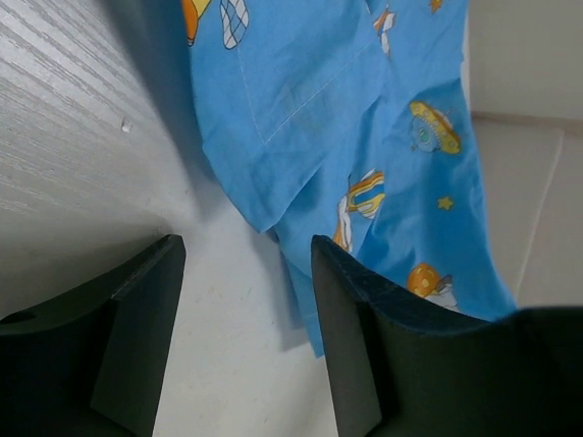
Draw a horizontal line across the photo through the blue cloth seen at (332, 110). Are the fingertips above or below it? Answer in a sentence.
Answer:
The fingertips appear below the blue cloth seen at (332, 110) in the photo.
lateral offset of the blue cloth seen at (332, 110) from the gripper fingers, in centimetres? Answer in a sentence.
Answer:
The lateral offset of the blue cloth seen at (332, 110) from the gripper fingertips is 4.0 centimetres to the right.
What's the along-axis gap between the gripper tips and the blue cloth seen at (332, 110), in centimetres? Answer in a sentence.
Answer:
In the pointing direction, the distance still to close between the jaws and the blue cloth seen at (332, 110) is 6.6 centimetres.
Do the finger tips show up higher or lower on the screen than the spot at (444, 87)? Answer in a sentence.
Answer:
In the picture, the finger tips appear lower than the spot at (444, 87).
